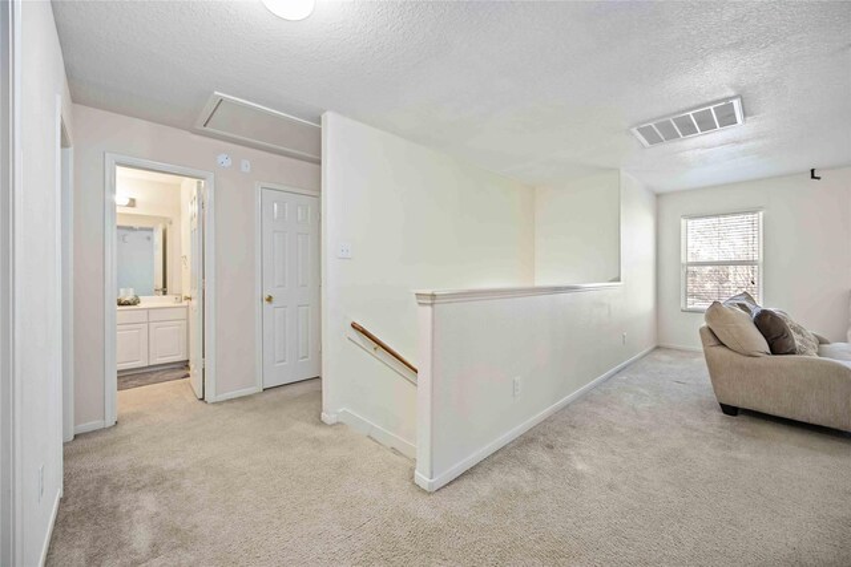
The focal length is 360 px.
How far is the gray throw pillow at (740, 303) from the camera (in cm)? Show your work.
Endpoints: (729, 297), (758, 312)
Actual size ≈ 30.0 cm
Size in pixels = √((758 - 729)² + (312 - 297)²) = 33 px
Distance from the camera = focal length · actual size / size in pixels = 360 · 30.0 / 33 = 327.3 cm
